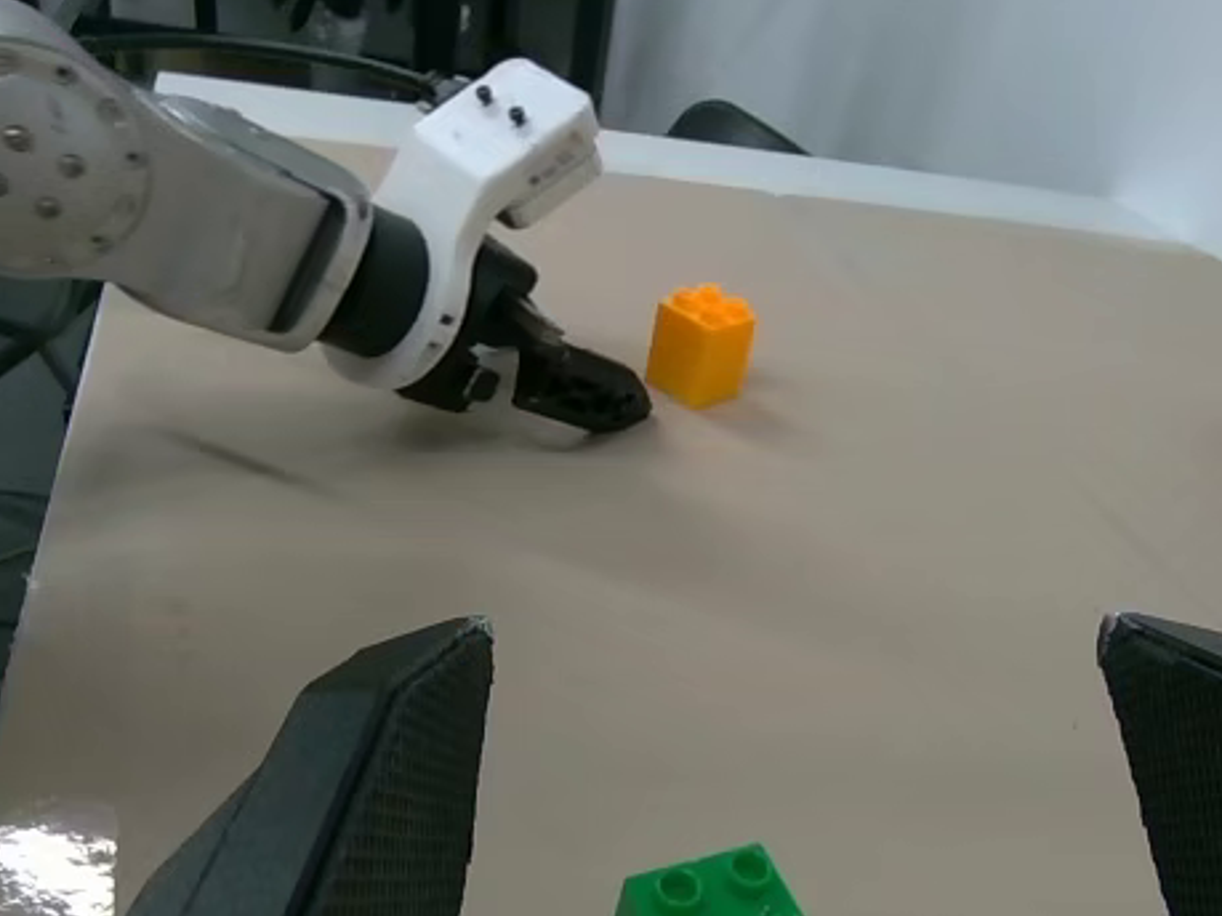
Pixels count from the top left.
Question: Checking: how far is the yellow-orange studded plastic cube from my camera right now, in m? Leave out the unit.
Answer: 0.413

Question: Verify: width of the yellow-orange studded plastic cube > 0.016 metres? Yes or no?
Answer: yes

